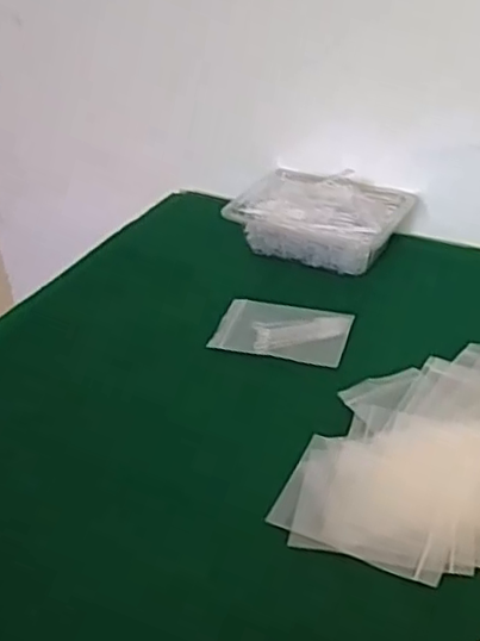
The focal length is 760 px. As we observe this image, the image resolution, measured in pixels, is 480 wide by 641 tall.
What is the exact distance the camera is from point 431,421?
581 millimetres

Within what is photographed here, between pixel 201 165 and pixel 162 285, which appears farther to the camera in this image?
pixel 201 165

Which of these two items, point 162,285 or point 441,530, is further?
point 162,285

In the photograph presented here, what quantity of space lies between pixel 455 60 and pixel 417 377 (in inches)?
13.33

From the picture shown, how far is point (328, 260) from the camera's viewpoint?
76.4 centimetres

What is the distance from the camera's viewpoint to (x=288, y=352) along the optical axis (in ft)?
2.193

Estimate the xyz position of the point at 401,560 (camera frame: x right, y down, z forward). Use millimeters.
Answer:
(105, 154, 492)

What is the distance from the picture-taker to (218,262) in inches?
31.38

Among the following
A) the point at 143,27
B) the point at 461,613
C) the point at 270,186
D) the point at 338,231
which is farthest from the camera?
the point at 143,27

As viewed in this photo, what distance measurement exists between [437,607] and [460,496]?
0.080 meters

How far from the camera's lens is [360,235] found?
29.05 inches

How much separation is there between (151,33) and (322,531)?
0.683 metres

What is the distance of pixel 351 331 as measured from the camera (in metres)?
0.684

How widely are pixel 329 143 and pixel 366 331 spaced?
284 mm

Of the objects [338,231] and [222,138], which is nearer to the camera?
[338,231]

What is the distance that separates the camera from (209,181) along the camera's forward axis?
40.14 inches

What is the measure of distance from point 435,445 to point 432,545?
0.279ft

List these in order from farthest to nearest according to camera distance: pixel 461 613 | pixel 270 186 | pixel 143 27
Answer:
pixel 143 27, pixel 270 186, pixel 461 613

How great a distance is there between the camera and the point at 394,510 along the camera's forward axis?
516 millimetres

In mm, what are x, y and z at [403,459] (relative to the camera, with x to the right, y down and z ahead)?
(119, 101, 551)

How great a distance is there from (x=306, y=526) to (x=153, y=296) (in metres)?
0.315

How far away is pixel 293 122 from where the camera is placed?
0.877 meters

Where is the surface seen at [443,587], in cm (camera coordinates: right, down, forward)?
(12.7, 16.6, 47.5)
